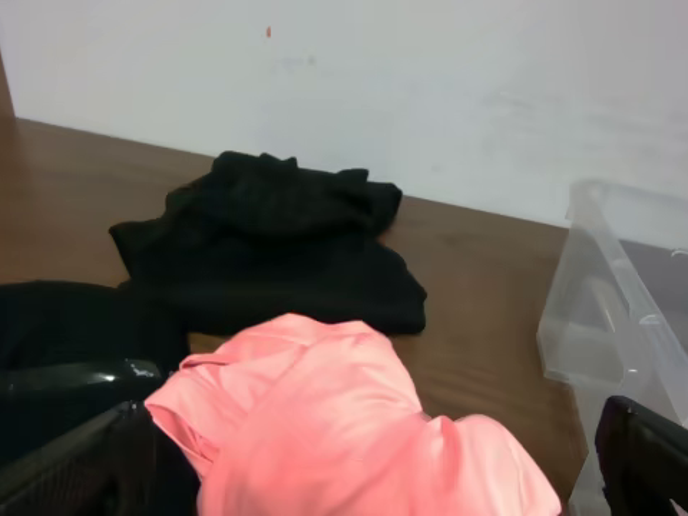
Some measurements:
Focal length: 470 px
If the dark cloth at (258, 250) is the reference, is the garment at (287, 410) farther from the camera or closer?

Closer.

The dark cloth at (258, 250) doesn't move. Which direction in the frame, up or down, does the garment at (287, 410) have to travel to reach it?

Up.

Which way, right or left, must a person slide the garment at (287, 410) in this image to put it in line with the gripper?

Right.

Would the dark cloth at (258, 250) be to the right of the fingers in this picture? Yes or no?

No.

